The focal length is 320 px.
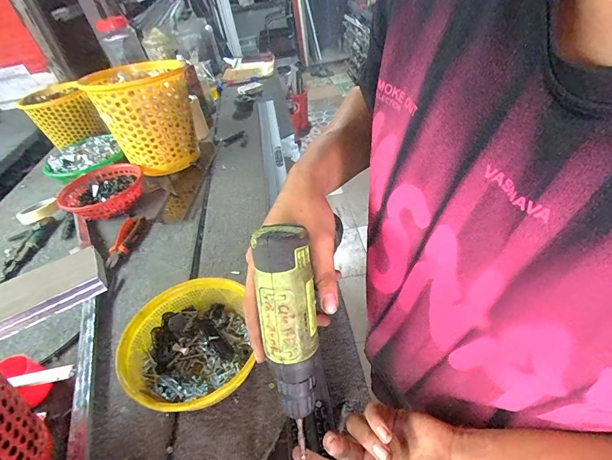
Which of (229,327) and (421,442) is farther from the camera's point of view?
(229,327)

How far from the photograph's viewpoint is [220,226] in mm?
724

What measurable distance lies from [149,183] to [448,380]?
802 millimetres

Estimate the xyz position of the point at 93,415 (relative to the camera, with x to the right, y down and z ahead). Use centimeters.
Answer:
(-28.2, 24.6, 42.9)

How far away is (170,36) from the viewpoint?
1600mm

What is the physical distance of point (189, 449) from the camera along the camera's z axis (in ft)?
1.296

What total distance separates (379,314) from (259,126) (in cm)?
88.0

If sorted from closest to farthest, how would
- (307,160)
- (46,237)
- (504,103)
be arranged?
(504,103)
(307,160)
(46,237)

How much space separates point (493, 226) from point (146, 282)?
590 millimetres

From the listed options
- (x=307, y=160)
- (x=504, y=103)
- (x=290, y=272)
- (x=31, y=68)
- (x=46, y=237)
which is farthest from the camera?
(x=31, y=68)

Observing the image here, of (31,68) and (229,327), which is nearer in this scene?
(229,327)

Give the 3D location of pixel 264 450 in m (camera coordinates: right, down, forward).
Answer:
(-0.050, 0.263, 0.386)

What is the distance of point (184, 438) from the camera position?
1.327 ft

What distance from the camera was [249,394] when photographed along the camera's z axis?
17.32 inches

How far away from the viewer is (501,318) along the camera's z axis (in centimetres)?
23.3

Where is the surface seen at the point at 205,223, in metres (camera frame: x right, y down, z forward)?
(-0.227, -0.015, 0.732)

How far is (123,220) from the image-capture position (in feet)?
2.441

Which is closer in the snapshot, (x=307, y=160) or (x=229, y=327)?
(x=307, y=160)

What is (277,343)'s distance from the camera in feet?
0.904

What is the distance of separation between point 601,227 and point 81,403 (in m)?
0.581

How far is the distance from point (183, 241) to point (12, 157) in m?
1.202

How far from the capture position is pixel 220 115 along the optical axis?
123.5cm

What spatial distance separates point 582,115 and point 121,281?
2.242 feet
